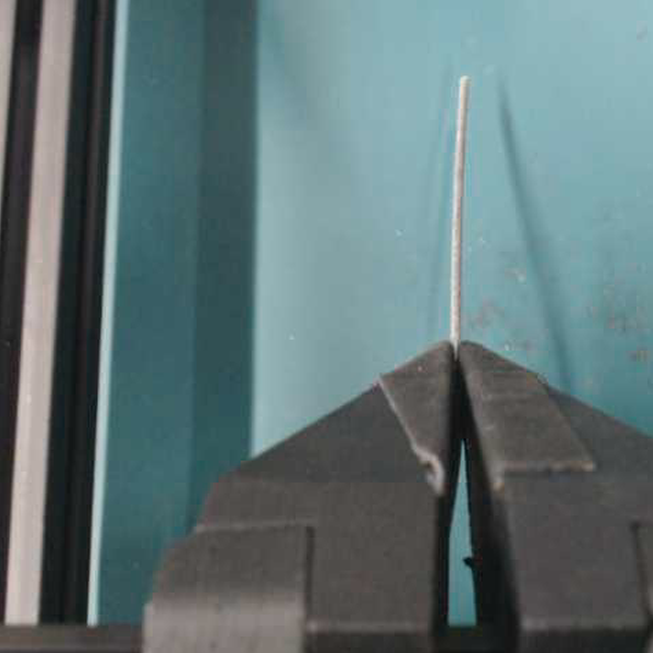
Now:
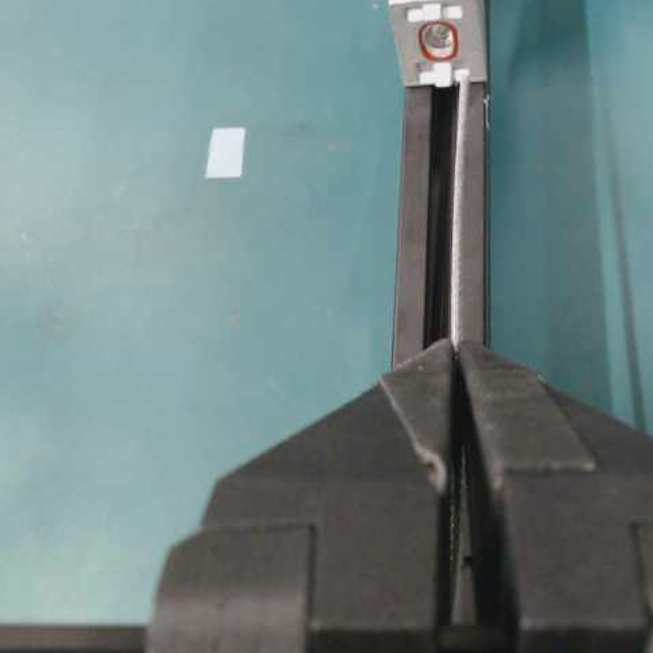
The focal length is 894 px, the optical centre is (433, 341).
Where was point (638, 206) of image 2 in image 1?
[302, 72]
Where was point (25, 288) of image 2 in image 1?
out of view
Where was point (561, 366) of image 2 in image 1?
[207, 258]
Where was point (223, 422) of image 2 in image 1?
out of view
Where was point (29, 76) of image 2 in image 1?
out of view
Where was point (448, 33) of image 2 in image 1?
out of view
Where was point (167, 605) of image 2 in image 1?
on the gripper
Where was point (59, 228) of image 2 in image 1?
out of view
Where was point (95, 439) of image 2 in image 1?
out of view
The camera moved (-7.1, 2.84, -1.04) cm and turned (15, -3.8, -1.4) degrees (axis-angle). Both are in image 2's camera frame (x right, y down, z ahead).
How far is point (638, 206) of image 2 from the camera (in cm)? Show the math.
In image 1: (302, 72)
Lens distortion: small
Corrected for the turn = (302, 72) rotated by (-15, 3.8, 1.4) degrees = (370, 313)
Shift in x = 370 - 638 = -268 px
Pixels from centre = 370 - 433 = -63 px
Depth = (focal length * move right - pixels from centre * move ahead) / shift = (894 * (-7.1) - (-63) * (-1.04)) / (-268) = (-6347.4 - 65.52) / (-268) = -6412.92 / (-268) = 23.9 cm
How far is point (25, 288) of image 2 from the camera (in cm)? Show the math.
In image 1: out of view, so can't triangulate
Depth ≈ 25.2 cm
